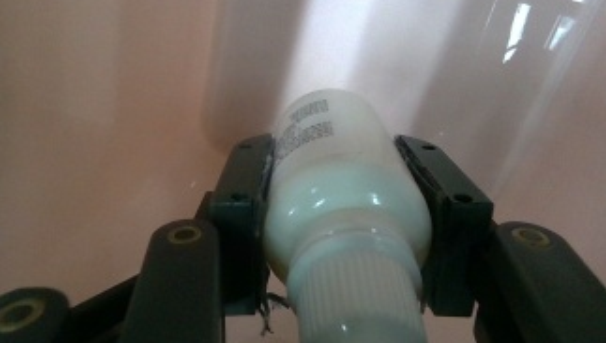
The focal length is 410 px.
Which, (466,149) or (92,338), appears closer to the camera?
(92,338)

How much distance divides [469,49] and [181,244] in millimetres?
147

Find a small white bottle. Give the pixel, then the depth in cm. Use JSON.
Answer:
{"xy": [344, 199], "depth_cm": 7.5}

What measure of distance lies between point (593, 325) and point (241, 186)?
60 mm

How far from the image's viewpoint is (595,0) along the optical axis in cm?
15.6

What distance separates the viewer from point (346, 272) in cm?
6.5

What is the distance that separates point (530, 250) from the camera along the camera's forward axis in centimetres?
6.8

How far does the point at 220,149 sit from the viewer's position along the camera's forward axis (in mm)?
196

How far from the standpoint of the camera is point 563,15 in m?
0.159

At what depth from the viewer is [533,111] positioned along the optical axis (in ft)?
0.579

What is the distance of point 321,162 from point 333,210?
0.010m

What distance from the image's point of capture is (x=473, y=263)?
7.9 cm

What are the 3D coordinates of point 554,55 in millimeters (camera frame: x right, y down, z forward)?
(102, -48, 166)

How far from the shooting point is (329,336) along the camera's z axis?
60 mm

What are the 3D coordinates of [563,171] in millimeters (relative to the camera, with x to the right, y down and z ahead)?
(118, 0, 187)

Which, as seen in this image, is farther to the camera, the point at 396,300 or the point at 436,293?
the point at 436,293

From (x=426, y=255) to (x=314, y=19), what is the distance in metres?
0.118

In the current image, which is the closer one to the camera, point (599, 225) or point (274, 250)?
point (274, 250)
